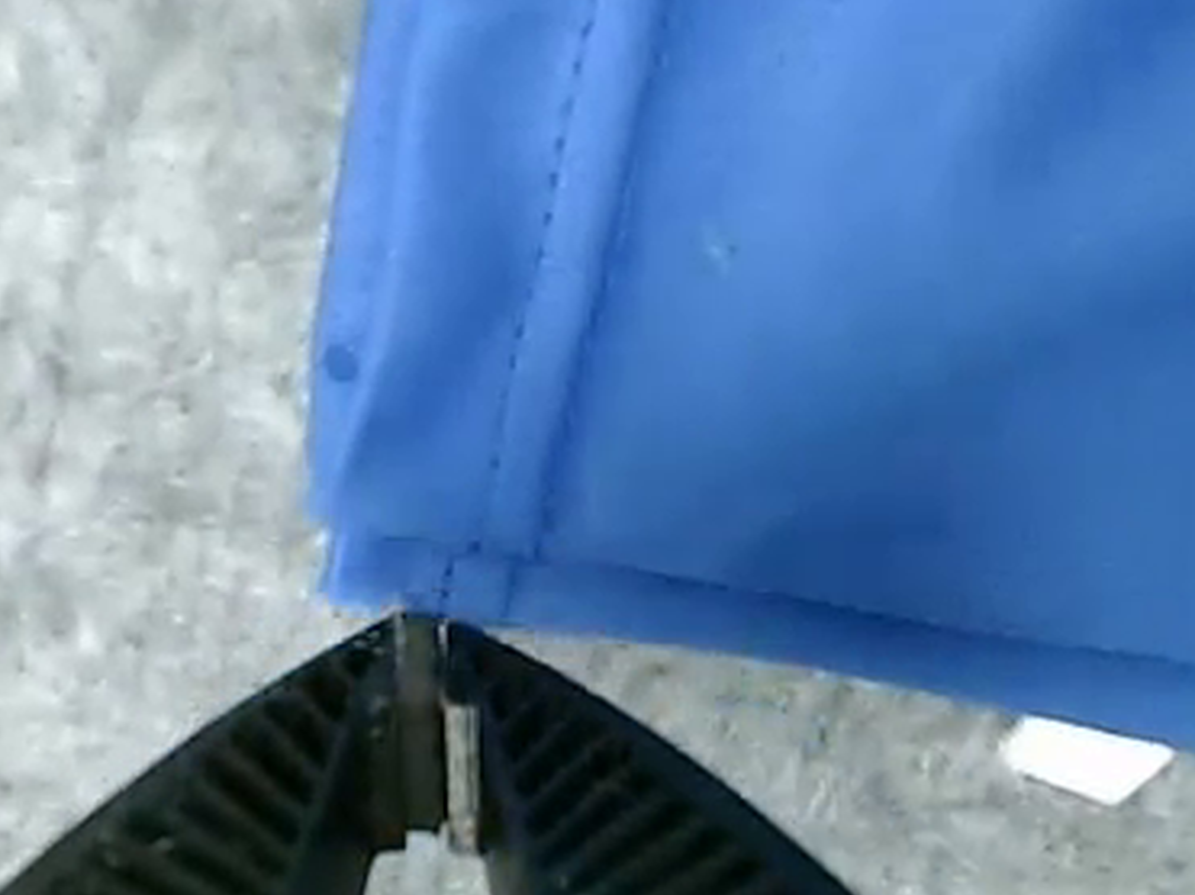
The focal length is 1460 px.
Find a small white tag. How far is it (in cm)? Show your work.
Location: (1090, 761)
Edge pixels: (1002, 745), (1150, 778)
Apparent size = √((1150 - 1002)² + (778 - 745)²) = 152 px
Physical size ≈ 1.6 cm
Depth = focal length · physical size / apparent size = 1460 · 1.6 / 152 = 15.4 cm
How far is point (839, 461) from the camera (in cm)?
12.2
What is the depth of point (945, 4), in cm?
10.9
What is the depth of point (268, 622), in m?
0.142
